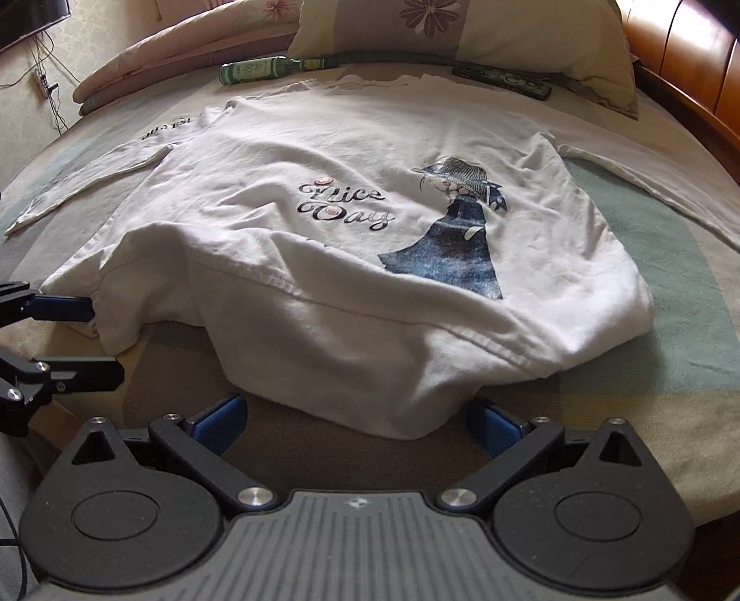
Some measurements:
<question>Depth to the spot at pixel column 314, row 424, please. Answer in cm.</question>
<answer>15.4cm</answer>
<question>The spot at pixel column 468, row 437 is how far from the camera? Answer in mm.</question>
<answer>144mm</answer>
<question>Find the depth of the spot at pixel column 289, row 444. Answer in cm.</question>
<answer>15.0cm</answer>
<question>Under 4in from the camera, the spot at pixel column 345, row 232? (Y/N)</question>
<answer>N</answer>
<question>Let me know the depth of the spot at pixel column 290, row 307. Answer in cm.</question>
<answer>15.2cm</answer>
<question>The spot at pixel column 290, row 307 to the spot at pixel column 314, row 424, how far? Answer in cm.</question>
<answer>5.5cm</answer>
